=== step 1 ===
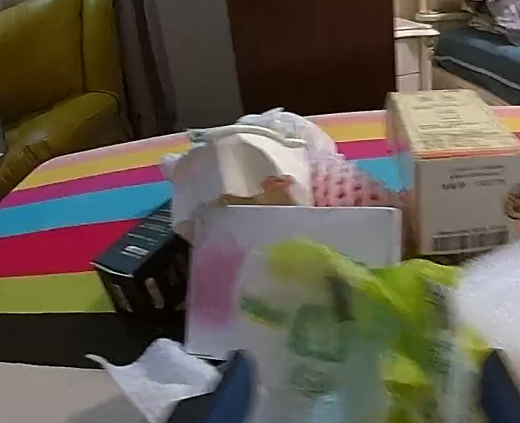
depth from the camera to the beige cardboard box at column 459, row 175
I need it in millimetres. Its depth is about 179mm.
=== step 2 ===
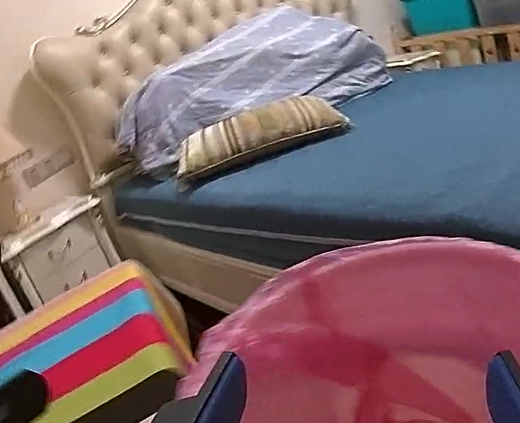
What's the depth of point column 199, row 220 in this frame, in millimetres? Looks like 1381mm.
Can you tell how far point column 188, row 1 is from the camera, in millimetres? 2199mm or so.
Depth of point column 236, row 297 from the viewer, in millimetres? Approximately 1373mm.
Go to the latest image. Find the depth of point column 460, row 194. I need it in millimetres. I'd estimate 734mm.
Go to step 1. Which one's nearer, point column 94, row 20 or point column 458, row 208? Going with point column 458, row 208.
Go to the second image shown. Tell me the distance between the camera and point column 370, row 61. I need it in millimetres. Depth: 2157mm.
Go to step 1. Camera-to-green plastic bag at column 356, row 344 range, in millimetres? Estimated at 106mm.
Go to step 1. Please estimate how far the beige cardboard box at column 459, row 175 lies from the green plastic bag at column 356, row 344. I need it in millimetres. I'd say 107mm.
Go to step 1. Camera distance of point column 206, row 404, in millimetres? Somewhere near 90mm.
